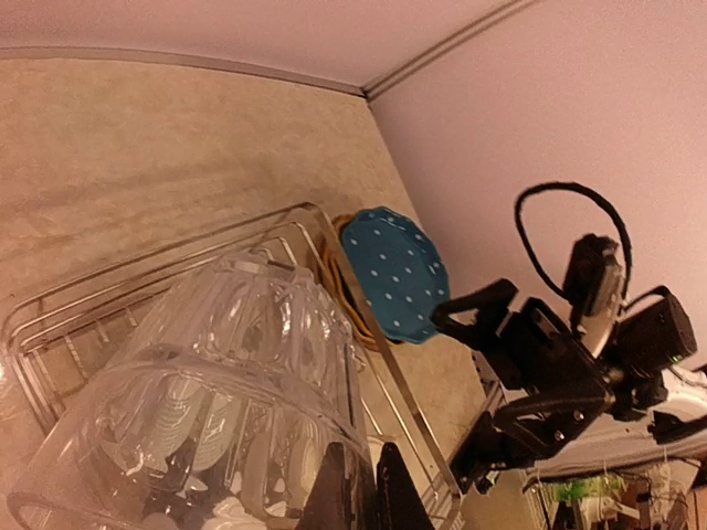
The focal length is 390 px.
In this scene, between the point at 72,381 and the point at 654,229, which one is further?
the point at 654,229

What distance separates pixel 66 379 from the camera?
24.8 centimetres

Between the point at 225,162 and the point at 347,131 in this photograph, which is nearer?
the point at 225,162

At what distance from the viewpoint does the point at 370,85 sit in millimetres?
830

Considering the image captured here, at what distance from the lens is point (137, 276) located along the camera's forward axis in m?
0.33

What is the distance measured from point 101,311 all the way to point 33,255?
80 millimetres

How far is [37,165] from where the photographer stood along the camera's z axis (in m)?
0.27

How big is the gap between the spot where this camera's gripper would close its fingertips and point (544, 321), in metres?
0.23

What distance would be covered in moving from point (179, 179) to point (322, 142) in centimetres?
28.5

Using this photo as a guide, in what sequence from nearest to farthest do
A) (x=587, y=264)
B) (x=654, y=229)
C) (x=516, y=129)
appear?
1. (x=587, y=264)
2. (x=654, y=229)
3. (x=516, y=129)

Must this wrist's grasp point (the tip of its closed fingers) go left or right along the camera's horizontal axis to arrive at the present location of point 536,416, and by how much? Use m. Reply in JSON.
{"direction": "right", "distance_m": 0.124}

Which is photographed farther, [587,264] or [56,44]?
[56,44]

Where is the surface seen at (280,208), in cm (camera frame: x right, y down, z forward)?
(-9.8, -7.6, 50.2)

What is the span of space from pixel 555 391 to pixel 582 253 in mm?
96

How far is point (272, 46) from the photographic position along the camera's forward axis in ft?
1.79

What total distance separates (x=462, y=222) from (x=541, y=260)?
18.7 centimetres

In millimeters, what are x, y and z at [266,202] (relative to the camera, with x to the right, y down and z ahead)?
(-112, -81, 486)

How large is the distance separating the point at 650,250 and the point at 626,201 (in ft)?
0.34

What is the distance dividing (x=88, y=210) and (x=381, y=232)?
37.5cm

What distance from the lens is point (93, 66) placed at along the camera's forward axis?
33.5cm

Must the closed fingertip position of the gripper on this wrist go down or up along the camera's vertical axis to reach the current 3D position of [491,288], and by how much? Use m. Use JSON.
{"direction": "up", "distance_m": 0.033}

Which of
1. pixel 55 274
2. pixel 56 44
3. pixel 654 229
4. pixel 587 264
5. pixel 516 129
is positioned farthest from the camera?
pixel 516 129

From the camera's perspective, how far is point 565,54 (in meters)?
0.60

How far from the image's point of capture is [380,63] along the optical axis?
0.74 metres

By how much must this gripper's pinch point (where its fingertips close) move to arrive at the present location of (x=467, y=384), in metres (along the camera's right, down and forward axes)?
(0.223, 0.185, 0.634)

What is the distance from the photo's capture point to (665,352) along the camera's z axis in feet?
0.78

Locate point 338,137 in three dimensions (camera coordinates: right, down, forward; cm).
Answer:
(-2.8, -22.7, 66.7)
